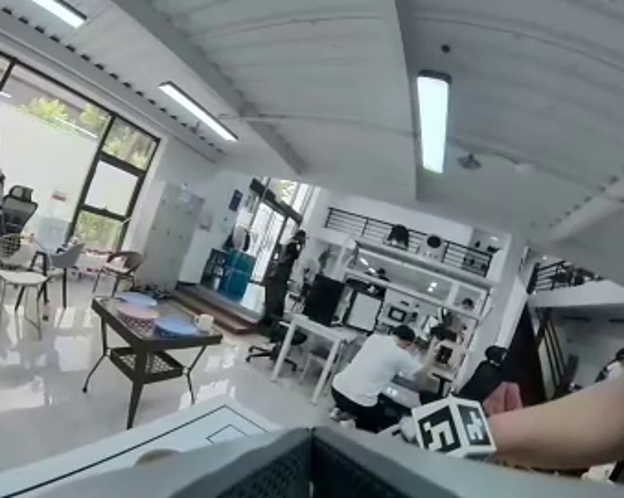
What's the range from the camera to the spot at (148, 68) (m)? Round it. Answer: 2.9 meters.
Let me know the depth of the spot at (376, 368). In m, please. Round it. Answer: 2.1 meters.
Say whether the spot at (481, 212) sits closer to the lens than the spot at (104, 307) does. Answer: No.
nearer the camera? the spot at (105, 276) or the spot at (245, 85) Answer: The spot at (245, 85).
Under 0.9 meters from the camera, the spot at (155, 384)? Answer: No.
